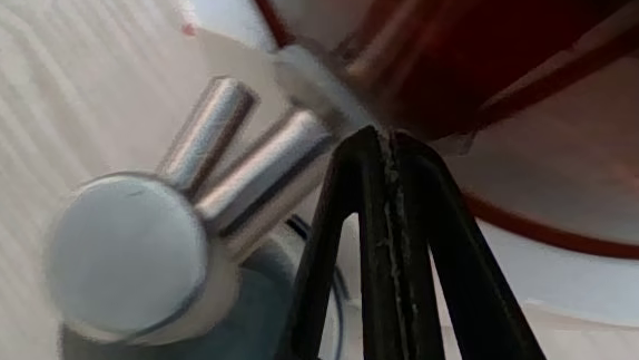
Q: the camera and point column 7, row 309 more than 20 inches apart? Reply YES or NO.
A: NO
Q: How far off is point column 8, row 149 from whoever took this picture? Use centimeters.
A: 37
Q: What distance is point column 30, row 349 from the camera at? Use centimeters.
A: 35
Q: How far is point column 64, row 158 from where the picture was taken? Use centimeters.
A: 37
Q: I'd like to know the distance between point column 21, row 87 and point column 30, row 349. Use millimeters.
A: 137
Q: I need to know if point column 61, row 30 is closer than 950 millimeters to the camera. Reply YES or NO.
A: YES
